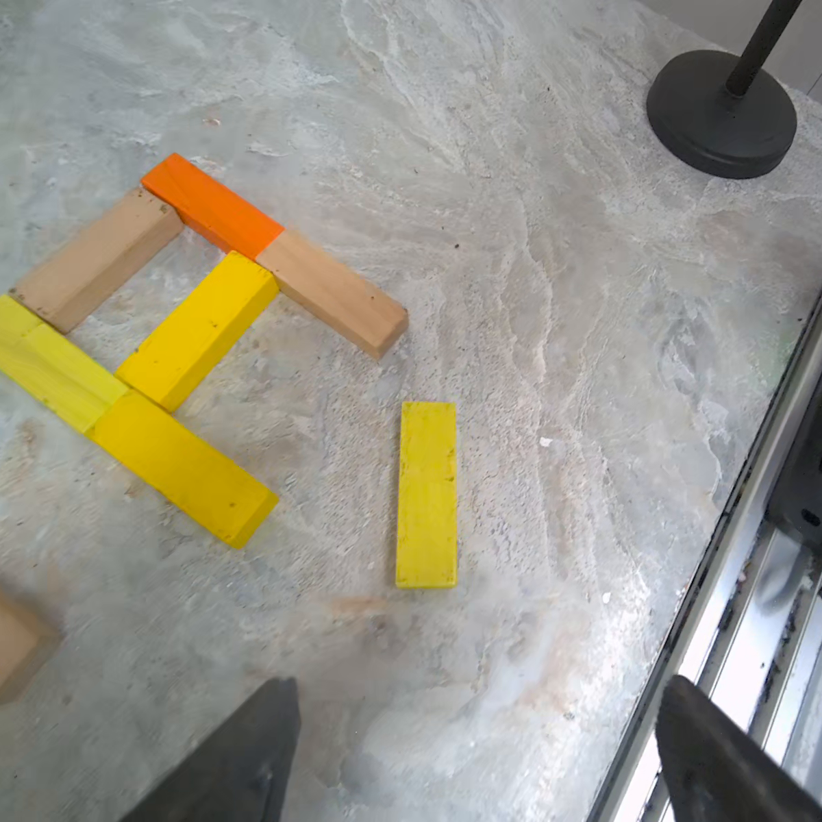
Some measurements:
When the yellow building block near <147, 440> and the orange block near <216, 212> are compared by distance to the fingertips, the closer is the yellow building block.
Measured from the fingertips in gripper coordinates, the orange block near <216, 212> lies 15.4 centimetres left, 7.3 centimetres up and 23.4 centimetres forward.
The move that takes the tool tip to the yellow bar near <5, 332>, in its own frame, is 23.9 centimetres left, 2.5 centimetres up and 16.7 centimetres forward.
